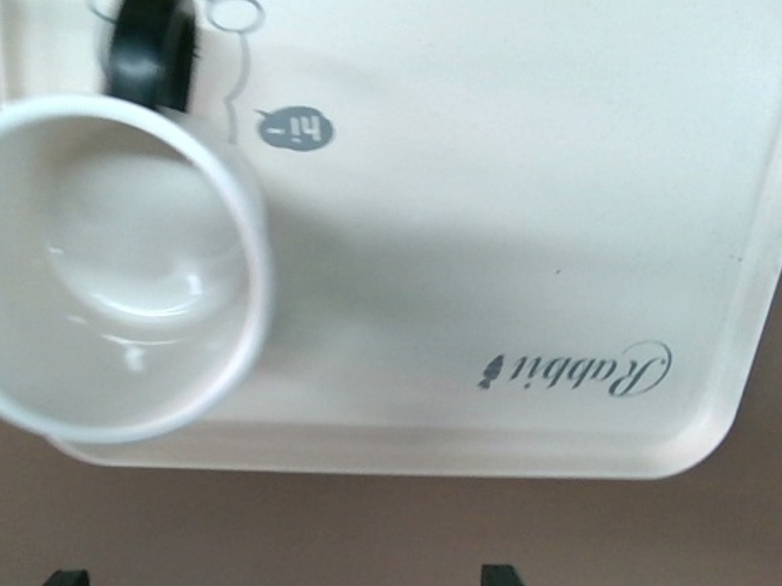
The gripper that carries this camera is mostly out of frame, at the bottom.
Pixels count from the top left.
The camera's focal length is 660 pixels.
Q: How far do I shift left or right to line up with the tray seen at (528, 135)? Answer in mm. Roughly is fine.
A: Roughly 86 millimeters right.
Q: Give the lateral move that would center the gripper on the cup. Answer in mm. Roughly is fine.
A: 85 millimeters left or so.
Q: Along the approach direction, how far must the gripper still advance to reach the tray? Answer in mm. Roughly is fine.
A: The tray: 101 millimeters.
Q: Along the approach direction, how far is the cup past the fingertips? Answer in mm. Roughly is fine.
A: I'd say 98 millimeters.
